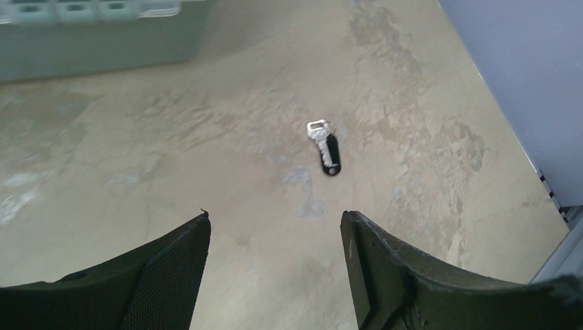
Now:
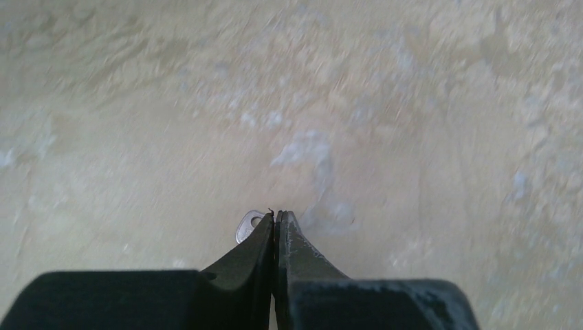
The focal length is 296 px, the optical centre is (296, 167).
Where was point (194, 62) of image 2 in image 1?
[239, 126]
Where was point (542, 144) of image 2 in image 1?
[406, 173]
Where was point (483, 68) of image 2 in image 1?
[379, 135]
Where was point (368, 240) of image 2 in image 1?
[330, 221]
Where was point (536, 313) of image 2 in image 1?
hidden
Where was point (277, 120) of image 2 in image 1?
[283, 159]
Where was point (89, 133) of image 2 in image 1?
[182, 164]
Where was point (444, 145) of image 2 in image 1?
[363, 173]
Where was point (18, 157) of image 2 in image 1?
[141, 178]
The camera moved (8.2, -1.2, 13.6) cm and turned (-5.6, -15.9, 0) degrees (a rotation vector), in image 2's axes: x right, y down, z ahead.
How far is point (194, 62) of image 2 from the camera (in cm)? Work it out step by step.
Same point in image 1: (239, 126)
Lens distortion: small
Without the rotation = (239, 126) rotated by (5.6, 15.9, 0) degrees = (322, 97)
Shift in x = 322 - 194 = 128 px
Pixels from centre = 322 - 296 = 26 px
Depth = (focal length × move right - pixels from centre × move ahead) / shift = (296 × 8.2 - 26 × 13.6) / 128 = (2427.2 - 353.6) / 128 = 2073.6 / 128 = 16.2 cm
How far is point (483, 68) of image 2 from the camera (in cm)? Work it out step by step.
Same point in image 1: (379, 135)
Lens distortion: small
Without the rotation = (379, 135) rotated by (5.6, 15.9, 0) degrees = (480, 99)
Shift in y = 99 - 68 = 31 px
Pixels from centre = 99 - 167 = -68 px
Depth = (focal length × move down - pixels from centre × move ahead) / shift = (296 × (-1.2) - (-68) × 13.6) / 31 = (-355.2 - (-924.8)) / 31 = 569.6 / 31 = 18.4 cm
